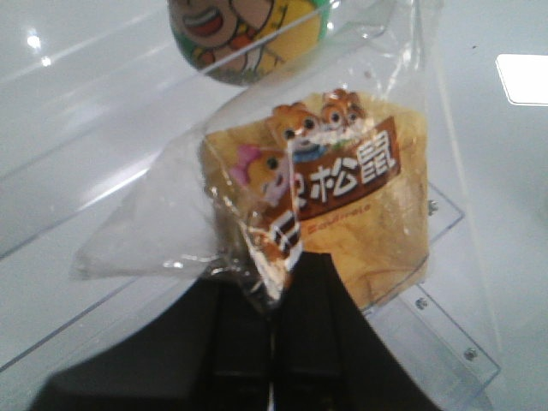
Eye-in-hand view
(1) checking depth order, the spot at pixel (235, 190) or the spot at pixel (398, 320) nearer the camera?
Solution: The spot at pixel (235, 190).
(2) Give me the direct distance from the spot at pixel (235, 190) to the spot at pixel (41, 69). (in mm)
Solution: 439 mm.
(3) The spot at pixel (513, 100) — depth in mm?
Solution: 444 mm.
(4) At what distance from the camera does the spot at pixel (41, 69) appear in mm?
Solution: 450 mm.
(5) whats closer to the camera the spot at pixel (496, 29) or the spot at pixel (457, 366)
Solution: The spot at pixel (457, 366).
